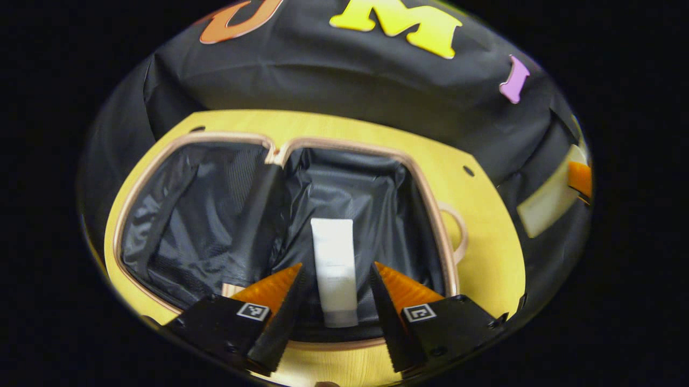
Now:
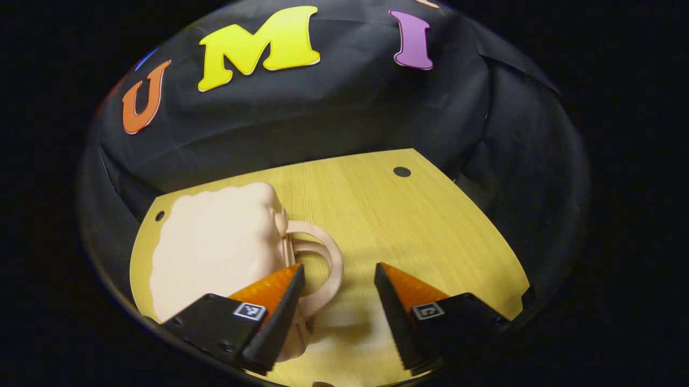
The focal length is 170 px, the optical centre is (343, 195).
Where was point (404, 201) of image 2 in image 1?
[472, 195]
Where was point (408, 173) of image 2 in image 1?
[472, 174]
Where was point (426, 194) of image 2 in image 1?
[483, 196]
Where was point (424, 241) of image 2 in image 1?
[484, 231]
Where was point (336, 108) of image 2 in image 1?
[444, 97]
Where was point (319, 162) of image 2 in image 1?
[404, 135]
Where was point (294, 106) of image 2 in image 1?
[416, 78]
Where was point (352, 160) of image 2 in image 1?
[432, 145]
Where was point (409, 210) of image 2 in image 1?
[475, 204]
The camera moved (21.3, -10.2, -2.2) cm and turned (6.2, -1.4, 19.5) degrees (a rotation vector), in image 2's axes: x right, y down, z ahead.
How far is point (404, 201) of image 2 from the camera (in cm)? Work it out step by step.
In image 1: (472, 195)
Lens distortion: too large to triangulate
Depth by eye ≈ 41.3 cm
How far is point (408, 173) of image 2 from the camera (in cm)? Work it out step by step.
In image 1: (472, 174)
Lens distortion: too large to triangulate
Depth by eye ≈ 49.6 cm
